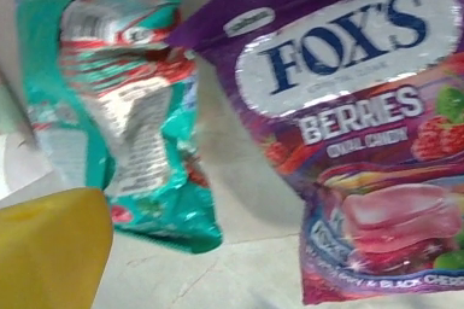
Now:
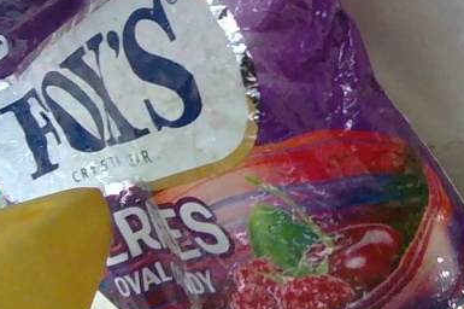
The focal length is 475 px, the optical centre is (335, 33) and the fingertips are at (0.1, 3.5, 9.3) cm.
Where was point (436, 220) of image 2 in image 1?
out of view
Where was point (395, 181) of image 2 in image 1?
out of view
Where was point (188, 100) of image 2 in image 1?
[421, 33]
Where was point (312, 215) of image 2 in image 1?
out of view
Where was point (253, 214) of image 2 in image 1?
[441, 90]
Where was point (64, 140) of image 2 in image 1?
[305, 69]
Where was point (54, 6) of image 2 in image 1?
out of view
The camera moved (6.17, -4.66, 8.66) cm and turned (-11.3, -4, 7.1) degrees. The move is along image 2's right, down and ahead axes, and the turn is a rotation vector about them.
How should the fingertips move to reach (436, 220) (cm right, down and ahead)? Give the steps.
Match in image 1: out of view, so can't triangulate
Estimated depth ≈ 7.8 cm
Right of the camera = (x − centre x) × depth / focal length = (436 − 335) × 7.8 / 475 = 1.7 cm
Down from the camera = (y − centre y) × depth / focal length = (220 − 33) × 7.8 / 475 = 3.1 cm
Offset = (right, down, depth) − fingertips = (1.7, 3.1, 7.8) − (0.1, 3.5, 9.3) = (1.6, -0.4, -1.5) cm
If I closed now, would that point be between the fingertips? yes
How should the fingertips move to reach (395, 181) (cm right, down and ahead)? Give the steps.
Match in image 1: out of view, so can't triangulate
Estimated depth ≈ 7.5 cm
Right of the camera = (x − centre x) × depth / focal length = (395 − 335) × 7.5 / 475 = 0.9 cm
Down from the camera = (y − centre y) × depth / focal length = (181 − 33) × 7.5 / 475 = 2.3 cm
Offset = (right, down, depth) − fingertips = (0.9, 2.3, 7.5) − (0.1, 3.5, 9.3) = (0.8, -1.2, -1.8) cm
If I closed now, would that point be between the fingertips? no
